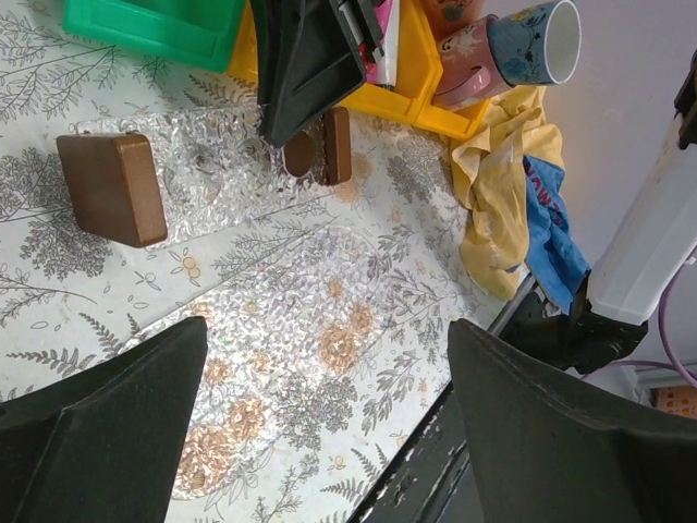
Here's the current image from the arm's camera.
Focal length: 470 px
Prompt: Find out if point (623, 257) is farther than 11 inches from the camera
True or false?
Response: true

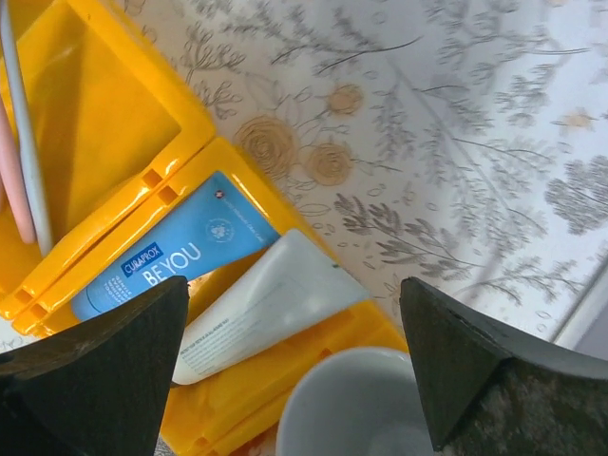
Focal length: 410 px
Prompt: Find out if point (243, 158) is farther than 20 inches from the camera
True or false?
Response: false

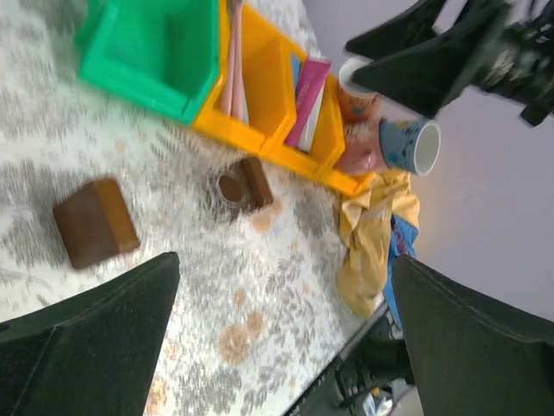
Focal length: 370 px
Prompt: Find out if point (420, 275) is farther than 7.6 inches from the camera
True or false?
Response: false

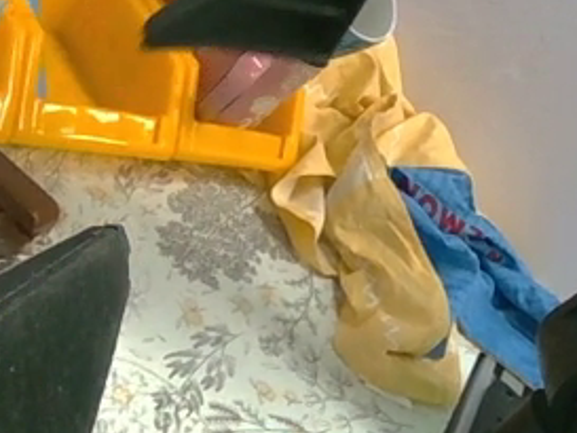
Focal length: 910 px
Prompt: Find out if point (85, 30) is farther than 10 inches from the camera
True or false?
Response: true

